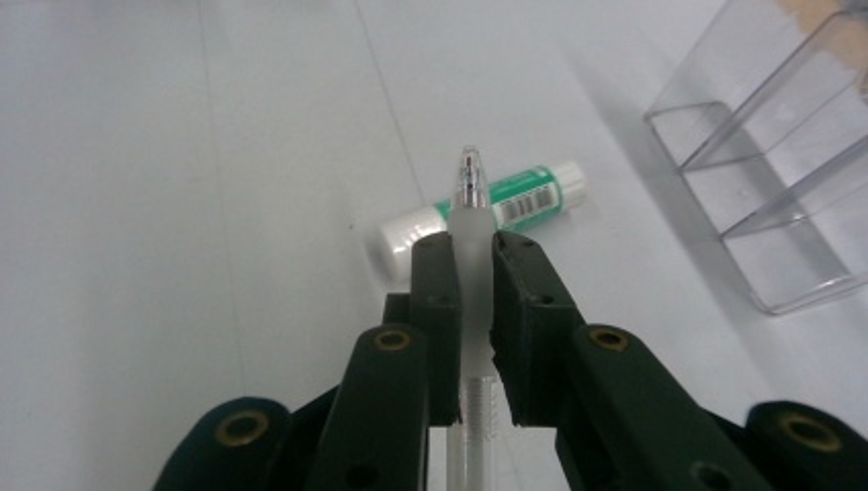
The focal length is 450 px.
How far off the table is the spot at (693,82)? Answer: approximately 3.6 cm
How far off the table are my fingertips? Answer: approximately 8.3 cm
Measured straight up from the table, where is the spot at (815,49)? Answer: approximately 8.4 cm
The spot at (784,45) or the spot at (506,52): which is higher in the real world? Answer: the spot at (784,45)
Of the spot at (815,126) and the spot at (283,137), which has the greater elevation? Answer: the spot at (815,126)
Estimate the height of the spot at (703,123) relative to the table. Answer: approximately 2.8 cm
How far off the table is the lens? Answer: approximately 18.5 cm
